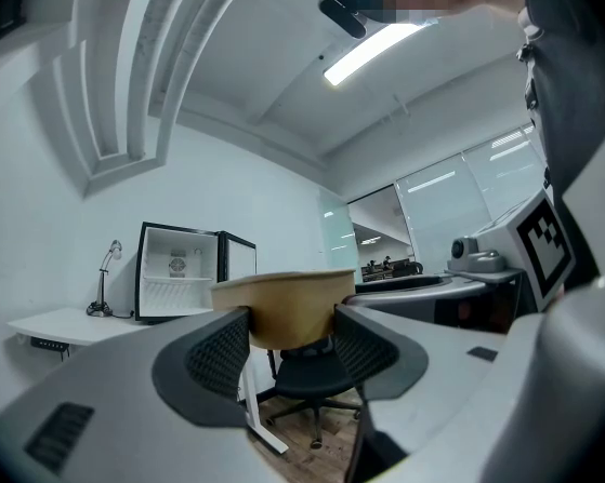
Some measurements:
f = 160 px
how much deeper in the frame is point (419, 197) than point (235, 268)
Answer in a sentence. Answer: The difference in camera distance, point (419, 197) minus point (235, 268), is 4.0 ft.
distance from point (330, 106) to point (313, 150)? Answer in a sentence. Answer: A string stretched from point (330, 106) to point (313, 150) would measure 2.9 ft.
Check if point (175, 142) is closer to camera than point (330, 106). Return a boolean. Answer: true
Estimate the camera's range to point (313, 150). Answer in a sentence. Answer: The depth of point (313, 150) is 9.2 ft.
Please tell me the depth of point (379, 217) as seen from the camera. Answer in a sentence. Answer: Point (379, 217) lies at roughly 9.2 ft from the camera.
Compute the norm of the vector from point (175, 142) to point (419, 197). Answer in a sentence. Answer: Point (175, 142) and point (419, 197) are 10.1 ft apart.
If you stretched a string from point (235, 268) straight to point (341, 195), how long would it be? Answer in a sentence. Answer: The distance of point (235, 268) from point (341, 195) is about 8.2 ft.
Please tell me the depth of point (341, 195) as seen from the camera. Answer in a sentence. Answer: The distance from the camera to point (341, 195) is 9.5 ft.
